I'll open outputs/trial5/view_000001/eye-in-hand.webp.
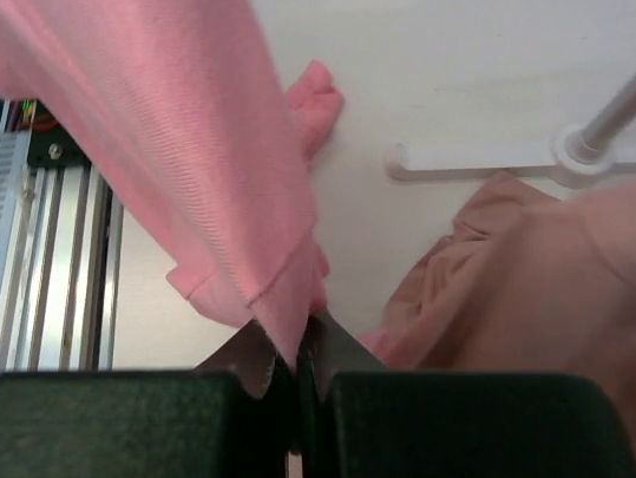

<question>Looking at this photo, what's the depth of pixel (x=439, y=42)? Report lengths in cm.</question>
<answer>52.8 centimetres, roughly.</answer>
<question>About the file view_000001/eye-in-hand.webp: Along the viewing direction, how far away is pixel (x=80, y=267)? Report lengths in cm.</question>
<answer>Looks like 44.6 centimetres.</answer>
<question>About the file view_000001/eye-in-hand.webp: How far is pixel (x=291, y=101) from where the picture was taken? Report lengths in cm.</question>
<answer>About 48.6 centimetres from the camera.</answer>
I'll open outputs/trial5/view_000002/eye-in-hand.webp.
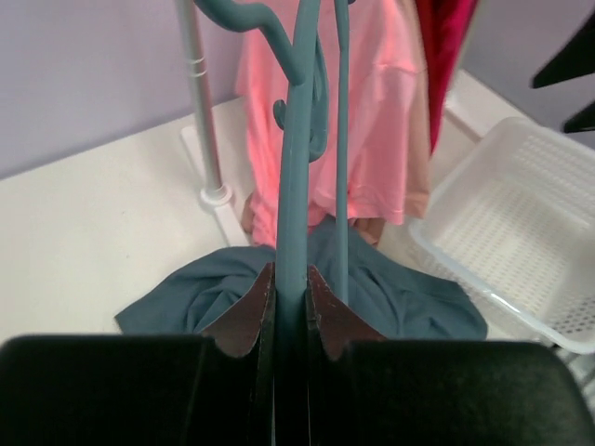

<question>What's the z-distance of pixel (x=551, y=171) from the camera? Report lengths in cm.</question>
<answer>63.0 centimetres.</answer>
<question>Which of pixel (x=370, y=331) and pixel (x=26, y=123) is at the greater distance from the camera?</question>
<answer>The more distant is pixel (x=26, y=123).</answer>
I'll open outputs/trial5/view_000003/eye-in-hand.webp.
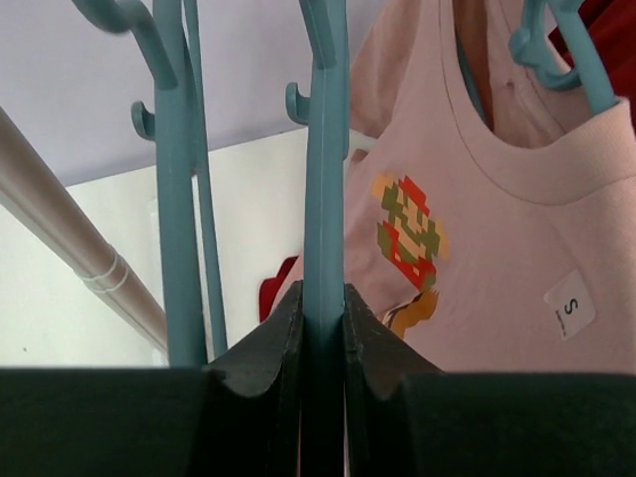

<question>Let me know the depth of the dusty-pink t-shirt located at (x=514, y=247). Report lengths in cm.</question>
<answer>That's 19.4 centimetres.</answer>
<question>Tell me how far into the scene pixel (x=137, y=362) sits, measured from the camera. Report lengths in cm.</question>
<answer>46.7 centimetres or so.</answer>
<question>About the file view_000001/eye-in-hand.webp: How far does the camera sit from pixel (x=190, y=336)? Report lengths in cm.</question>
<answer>Looks like 41.5 centimetres.</answer>
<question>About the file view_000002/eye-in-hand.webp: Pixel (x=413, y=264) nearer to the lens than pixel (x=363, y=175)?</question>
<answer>nope</answer>
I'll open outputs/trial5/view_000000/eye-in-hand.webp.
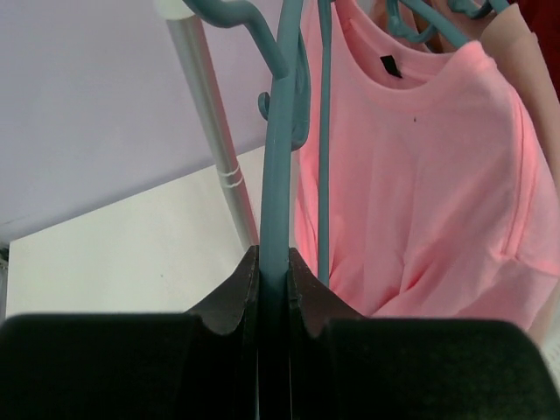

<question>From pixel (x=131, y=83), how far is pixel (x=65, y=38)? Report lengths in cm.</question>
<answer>I'd say 9.3 centimetres.</answer>
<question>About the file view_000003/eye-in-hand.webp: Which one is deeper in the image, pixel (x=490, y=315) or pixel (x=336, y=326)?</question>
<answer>It would be pixel (x=490, y=315).</answer>
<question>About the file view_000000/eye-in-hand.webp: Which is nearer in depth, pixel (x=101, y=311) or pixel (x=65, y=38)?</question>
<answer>Pretty sure it's pixel (x=65, y=38).</answer>
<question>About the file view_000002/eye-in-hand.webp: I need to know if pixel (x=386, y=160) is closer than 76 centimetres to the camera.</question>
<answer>yep</answer>
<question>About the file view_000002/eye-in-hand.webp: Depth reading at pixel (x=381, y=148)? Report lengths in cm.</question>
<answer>Looks like 39.3 centimetres.</answer>
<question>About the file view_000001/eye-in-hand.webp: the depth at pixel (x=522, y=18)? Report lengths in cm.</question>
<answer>53.6 centimetres from the camera.</answer>
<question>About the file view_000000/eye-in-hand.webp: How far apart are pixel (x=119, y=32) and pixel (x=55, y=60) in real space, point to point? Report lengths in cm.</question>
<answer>~8.8 centimetres</answer>
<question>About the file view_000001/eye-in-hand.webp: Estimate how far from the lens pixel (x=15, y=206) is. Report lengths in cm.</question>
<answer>The camera is 47.2 centimetres from pixel (x=15, y=206).</answer>
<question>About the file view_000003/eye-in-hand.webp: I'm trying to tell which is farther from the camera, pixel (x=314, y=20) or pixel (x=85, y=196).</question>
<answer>It's pixel (x=85, y=196).</answer>
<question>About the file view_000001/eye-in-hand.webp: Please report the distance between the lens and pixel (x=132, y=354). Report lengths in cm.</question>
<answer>Close to 41.1 centimetres.</answer>
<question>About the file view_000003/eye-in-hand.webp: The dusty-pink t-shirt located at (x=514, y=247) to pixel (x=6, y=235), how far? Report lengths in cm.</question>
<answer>Somewhere around 55.3 centimetres.</answer>
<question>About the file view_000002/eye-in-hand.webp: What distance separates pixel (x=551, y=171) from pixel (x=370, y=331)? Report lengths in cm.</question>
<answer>70.7 centimetres or so.</answer>
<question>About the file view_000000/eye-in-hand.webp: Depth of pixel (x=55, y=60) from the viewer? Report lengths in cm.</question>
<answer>Close to 42.7 centimetres.</answer>
